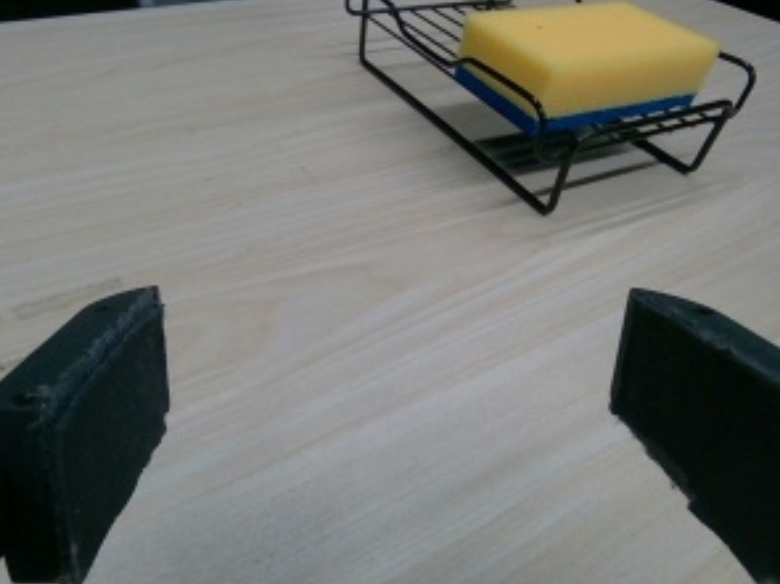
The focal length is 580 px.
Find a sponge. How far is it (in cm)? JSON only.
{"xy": [604, 59], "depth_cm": 26.3}
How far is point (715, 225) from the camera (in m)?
0.290
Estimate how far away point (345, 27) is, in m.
0.454
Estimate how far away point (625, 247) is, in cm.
27.3
